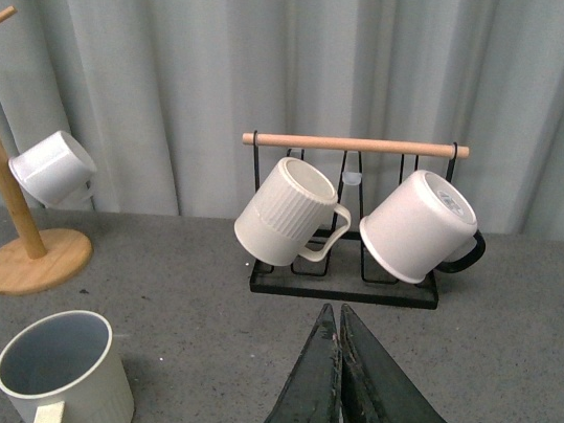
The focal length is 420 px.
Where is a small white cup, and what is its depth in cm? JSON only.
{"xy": [296, 199], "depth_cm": 41.8}
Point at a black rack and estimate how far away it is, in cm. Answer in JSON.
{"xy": [329, 279], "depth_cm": 53.0}
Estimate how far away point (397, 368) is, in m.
0.077
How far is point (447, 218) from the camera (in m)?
0.395
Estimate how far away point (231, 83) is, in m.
0.537
